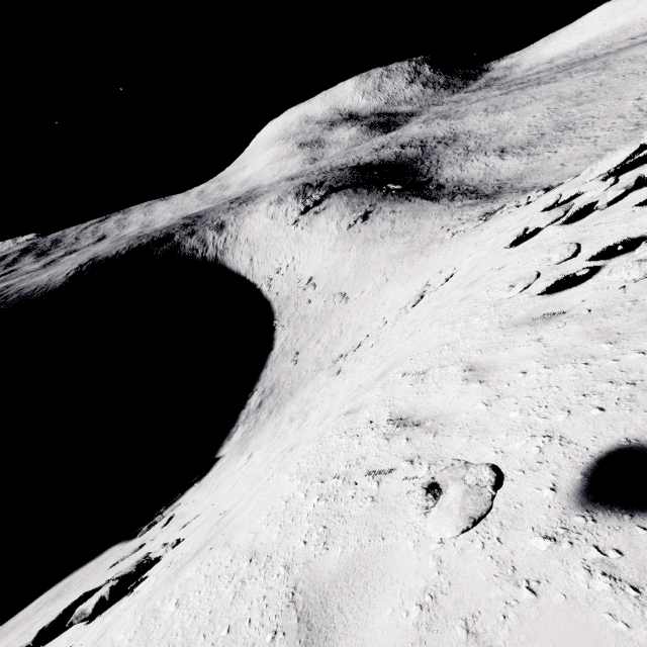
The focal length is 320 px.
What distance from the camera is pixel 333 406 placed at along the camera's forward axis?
33.4ft

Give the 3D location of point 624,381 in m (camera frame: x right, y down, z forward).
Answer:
(2.27, 0.44, 2.44)

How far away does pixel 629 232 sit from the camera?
500cm

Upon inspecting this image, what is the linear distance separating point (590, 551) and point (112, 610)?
7.20 meters

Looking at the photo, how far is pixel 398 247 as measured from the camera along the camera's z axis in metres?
42.0

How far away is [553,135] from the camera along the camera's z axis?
55.6m

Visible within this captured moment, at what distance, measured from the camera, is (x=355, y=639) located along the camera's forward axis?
1.91 m

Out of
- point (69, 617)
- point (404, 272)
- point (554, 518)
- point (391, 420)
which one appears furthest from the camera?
point (404, 272)

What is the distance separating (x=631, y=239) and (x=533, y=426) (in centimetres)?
410

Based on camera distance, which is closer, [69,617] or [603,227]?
[603,227]

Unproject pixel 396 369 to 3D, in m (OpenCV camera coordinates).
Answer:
(1.34, 0.84, 5.93)

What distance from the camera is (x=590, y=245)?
18.1ft

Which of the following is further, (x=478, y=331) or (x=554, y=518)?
(x=478, y=331)

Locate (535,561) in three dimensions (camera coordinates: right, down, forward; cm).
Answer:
(112, 126, 171)

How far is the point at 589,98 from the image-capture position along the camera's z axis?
61.0 meters

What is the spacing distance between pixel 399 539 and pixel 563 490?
114 cm

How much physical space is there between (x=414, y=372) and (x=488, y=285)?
3408mm

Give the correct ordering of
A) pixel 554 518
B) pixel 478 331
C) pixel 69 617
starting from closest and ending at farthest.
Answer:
1. pixel 554 518
2. pixel 478 331
3. pixel 69 617

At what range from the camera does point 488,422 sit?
2979 millimetres

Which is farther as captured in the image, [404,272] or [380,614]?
[404,272]

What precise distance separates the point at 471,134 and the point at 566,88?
21.0 metres

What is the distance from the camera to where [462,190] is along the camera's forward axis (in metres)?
51.1

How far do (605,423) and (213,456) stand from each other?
28.4m
